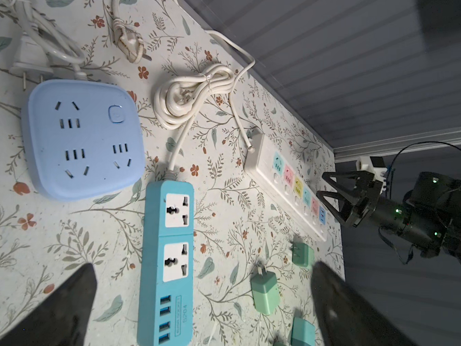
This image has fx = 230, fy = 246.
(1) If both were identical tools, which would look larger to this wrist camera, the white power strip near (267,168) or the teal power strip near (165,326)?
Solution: the teal power strip
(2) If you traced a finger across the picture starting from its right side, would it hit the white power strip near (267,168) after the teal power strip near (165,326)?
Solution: no
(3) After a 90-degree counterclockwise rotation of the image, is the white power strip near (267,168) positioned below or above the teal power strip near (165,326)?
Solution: above
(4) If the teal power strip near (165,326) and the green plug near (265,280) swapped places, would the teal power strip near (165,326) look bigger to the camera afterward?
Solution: no
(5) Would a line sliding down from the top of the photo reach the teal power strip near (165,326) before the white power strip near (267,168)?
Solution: no
